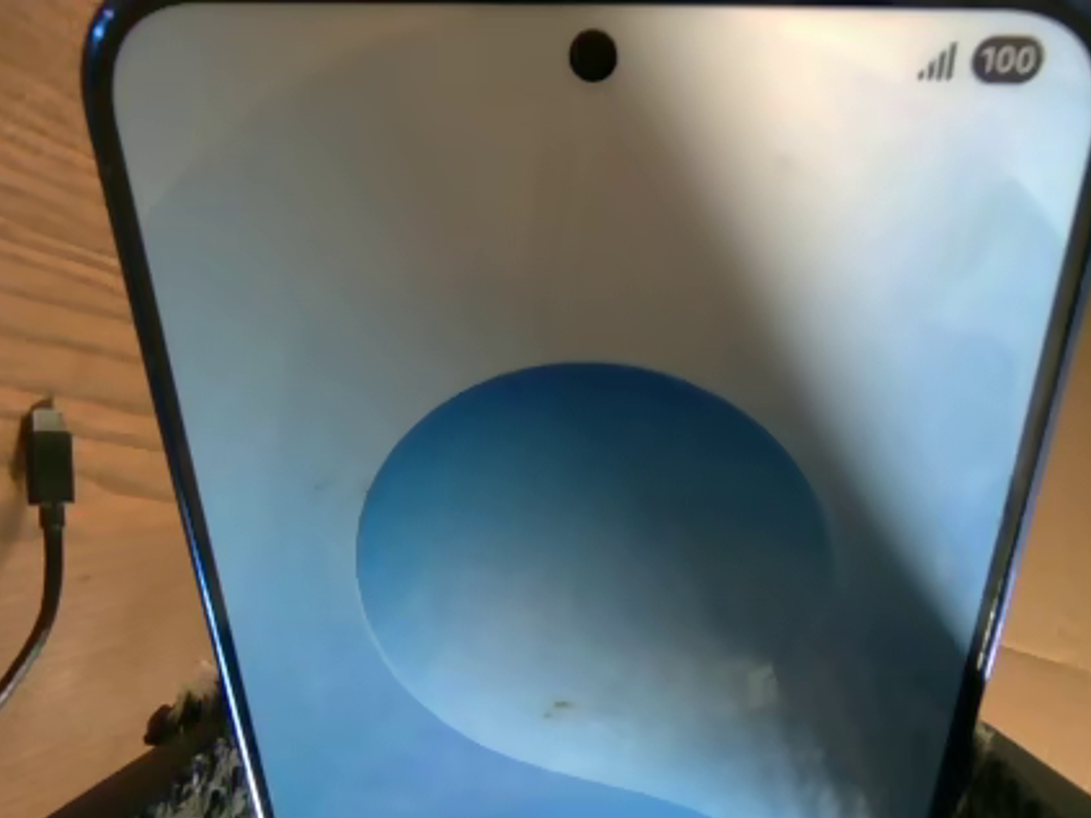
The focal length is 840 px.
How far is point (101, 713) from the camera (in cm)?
32.1
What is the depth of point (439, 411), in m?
0.073
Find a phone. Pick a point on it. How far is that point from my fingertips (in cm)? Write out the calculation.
Where the fingertips would meet: at (601, 761), depth ≈ 9.5 cm
Phone: at (607, 274), depth ≈ 6.8 cm
Ahead = object depth - fingertip depth = 6.8 - 9.5 = -2.7 cm
Right of the fingertips ≈ 0.1 cm
Down from the fingertips ≈ -4.9 cm
Straight-line distance = √(ahead² + right² + down²) = √((-2.7)² + 0.1² + (-4.9)²) = 5.6 cm
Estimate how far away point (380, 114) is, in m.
0.063
